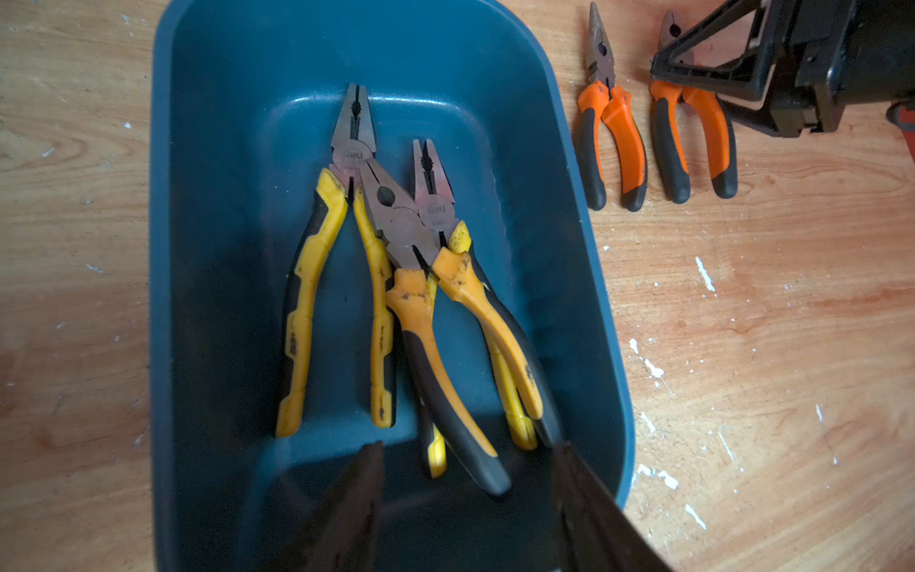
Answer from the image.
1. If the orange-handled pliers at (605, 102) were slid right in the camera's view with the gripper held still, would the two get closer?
no
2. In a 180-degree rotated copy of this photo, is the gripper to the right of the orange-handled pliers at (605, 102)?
yes
